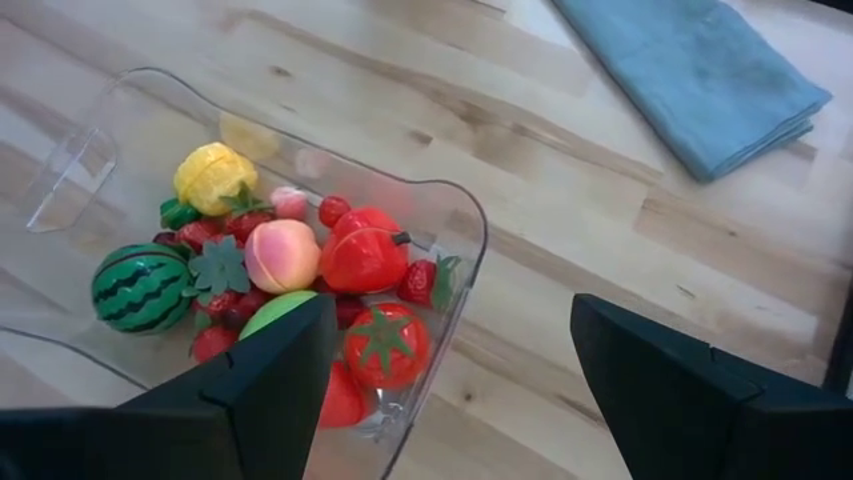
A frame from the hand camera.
* **Wrist image vertical direction from the tool axis for the red strawberry at pixel (215, 340):** Down
* **claw tip to the striped melon distance:** 26 cm
* **the tomato at pixel (387, 342) depth (from camera):** 27 cm
* **end effector approach offset of the red strawberry at pixel (215, 340):** 15 cm
* **camera range to the yellow fruit at pixel (215, 171):** 31 cm
* **L/R of the tomato at pixel (387, 342) w.r.t. gripper:** Left
